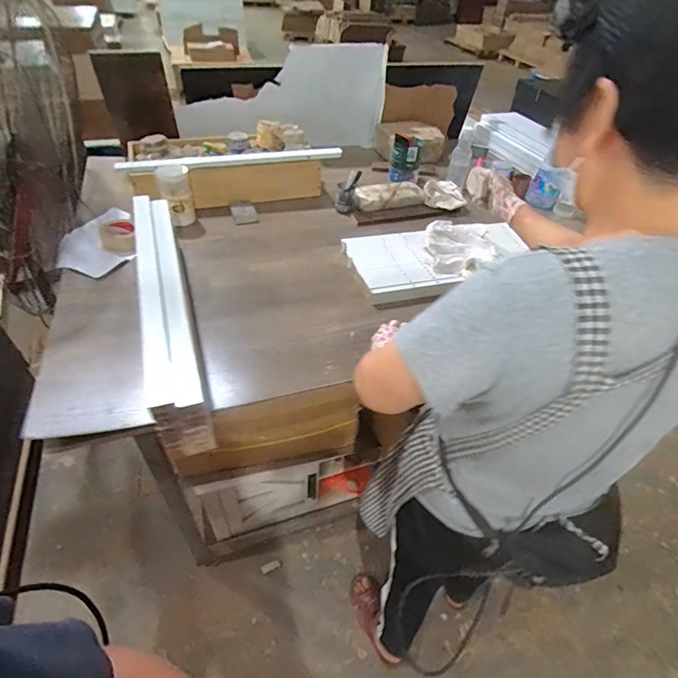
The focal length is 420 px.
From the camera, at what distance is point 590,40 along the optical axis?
0.397m

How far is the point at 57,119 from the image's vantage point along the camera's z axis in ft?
3.756

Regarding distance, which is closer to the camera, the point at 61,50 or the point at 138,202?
the point at 138,202

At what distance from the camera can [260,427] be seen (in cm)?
99.2

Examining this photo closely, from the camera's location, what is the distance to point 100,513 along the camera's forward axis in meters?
1.391

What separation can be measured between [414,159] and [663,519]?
5.219 feet

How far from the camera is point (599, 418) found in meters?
0.449

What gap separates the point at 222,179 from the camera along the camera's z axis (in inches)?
46.36

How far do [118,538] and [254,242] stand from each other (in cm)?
105.7

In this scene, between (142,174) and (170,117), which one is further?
(170,117)

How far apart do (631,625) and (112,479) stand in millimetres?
1764

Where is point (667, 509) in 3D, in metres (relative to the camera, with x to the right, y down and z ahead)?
(1.258, 0.650, 1.591)

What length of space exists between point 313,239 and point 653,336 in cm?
89.9

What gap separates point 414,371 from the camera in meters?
0.472

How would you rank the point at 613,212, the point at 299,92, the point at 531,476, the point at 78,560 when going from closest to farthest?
the point at 613,212
the point at 531,476
the point at 78,560
the point at 299,92

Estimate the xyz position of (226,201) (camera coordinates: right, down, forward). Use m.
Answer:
(-0.329, -0.403, 1.217)

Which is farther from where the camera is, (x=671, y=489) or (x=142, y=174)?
(x=671, y=489)

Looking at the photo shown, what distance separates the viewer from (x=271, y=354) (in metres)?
0.868

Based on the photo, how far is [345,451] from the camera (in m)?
1.236

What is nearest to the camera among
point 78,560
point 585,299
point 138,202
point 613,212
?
point 585,299

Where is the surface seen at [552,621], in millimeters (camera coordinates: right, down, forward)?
(665, 879, 1295)

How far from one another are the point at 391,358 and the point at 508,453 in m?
0.188

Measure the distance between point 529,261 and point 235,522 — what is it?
48.14 inches
